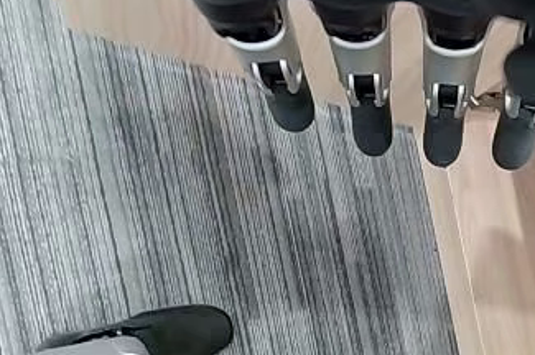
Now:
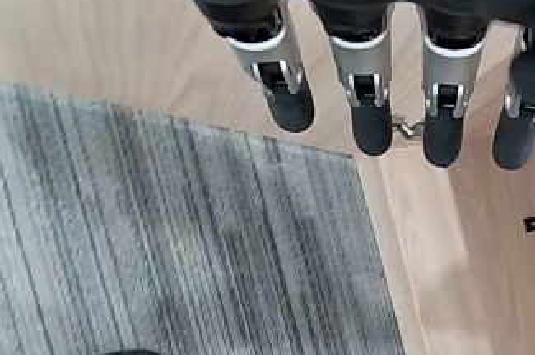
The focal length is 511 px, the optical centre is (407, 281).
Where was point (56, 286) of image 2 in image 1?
[134, 238]
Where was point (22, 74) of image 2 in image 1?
[113, 33]
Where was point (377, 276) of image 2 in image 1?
[431, 251]
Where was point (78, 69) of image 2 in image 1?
[165, 28]
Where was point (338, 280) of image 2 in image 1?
[393, 252]
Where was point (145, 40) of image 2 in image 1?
out of view
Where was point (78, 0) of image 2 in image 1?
out of view
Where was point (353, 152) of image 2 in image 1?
[414, 126]
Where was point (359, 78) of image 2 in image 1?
on the gripper
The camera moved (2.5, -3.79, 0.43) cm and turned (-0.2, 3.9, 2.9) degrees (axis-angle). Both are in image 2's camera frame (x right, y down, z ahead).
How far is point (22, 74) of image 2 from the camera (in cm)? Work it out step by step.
In image 1: (113, 33)
Lens distortion: small
Without the rotation = (113, 33) rotated by (0.2, -3.9, -2.9) degrees = (51, 37)
Parallax in y = 37 - 74 = -37 px
Pixels from centre = 37 - 281 = -244 px
Depth = (focal length × move down - pixels from centre × move ahead) / parallax = (511 × (-3.79) - (-244) × 0.43) / (-37) = (-1936.69 - (-104.92)) / (-37) = -1831.77 / (-37) = 49.5 cm
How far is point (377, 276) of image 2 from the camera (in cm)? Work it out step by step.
In image 1: (431, 251)
Lens distortion: small
Without the rotation = (431, 251) rotated by (0.2, -3.9, -2.9) degrees = (395, 249)
Parallax in y = 249 - 276 = -27 px
Pixels from centre = 249 - 281 = -32 px
Depth = (focal length × move down - pixels from centre × move ahead) / parallax = (511 × (-3.79) - (-32) × 0.43) / (-27) = (-1936.69 - (-13.76)) / (-27) = -1922.93 / (-27) = 71.2 cm
